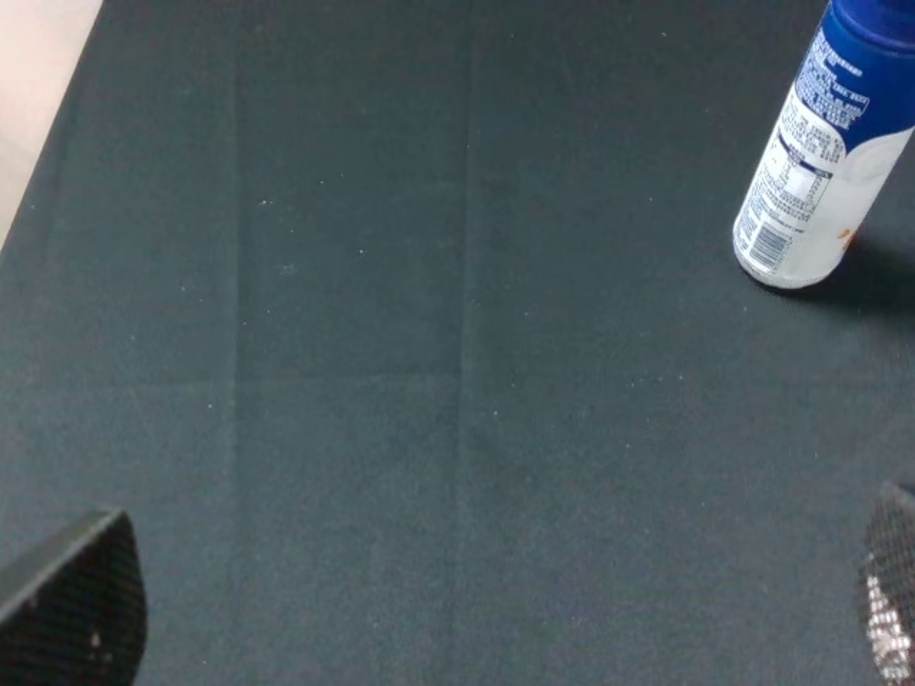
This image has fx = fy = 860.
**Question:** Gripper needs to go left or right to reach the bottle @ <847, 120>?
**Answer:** Right!

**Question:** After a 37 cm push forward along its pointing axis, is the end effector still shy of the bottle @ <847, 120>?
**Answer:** no

